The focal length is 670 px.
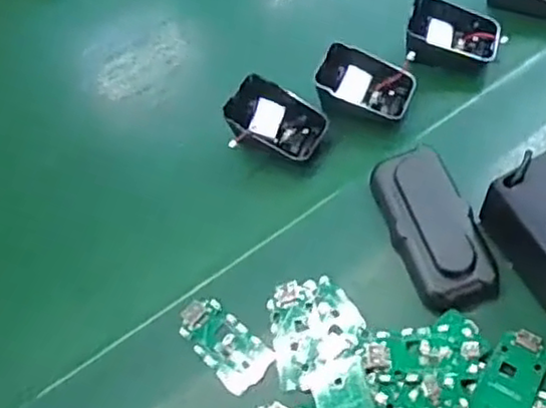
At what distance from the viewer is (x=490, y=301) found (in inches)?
15.93

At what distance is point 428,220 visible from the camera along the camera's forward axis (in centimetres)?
41.3

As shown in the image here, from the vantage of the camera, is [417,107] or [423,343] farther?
[417,107]

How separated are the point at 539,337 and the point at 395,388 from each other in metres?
0.090

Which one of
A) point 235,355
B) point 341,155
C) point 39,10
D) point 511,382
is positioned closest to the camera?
point 511,382

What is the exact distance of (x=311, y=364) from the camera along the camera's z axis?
405 millimetres

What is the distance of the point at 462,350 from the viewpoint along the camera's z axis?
1.274 ft

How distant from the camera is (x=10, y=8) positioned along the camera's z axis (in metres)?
0.765

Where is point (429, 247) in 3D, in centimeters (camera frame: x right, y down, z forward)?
(9.6, 2.6, 40.9)

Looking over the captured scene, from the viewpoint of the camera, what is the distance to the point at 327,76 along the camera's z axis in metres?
0.478

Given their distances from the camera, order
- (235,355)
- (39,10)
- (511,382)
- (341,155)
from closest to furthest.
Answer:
(511,382)
(235,355)
(341,155)
(39,10)

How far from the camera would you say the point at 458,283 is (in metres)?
0.401

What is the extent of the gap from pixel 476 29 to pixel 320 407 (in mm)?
300

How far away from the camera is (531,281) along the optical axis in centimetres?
40.6

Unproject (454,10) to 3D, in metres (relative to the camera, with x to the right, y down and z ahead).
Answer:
(0.137, -0.147, 0.492)

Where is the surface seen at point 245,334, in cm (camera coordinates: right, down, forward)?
(-1.6, 7.9, 42.1)

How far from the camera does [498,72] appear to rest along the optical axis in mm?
507

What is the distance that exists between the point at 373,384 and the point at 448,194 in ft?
0.408

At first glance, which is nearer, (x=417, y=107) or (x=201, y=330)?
(x=201, y=330)

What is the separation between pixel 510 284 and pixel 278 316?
0.473 feet

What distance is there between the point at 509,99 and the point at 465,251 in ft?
0.571

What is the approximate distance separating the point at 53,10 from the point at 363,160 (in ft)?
1.529

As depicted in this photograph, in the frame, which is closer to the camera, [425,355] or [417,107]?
[425,355]
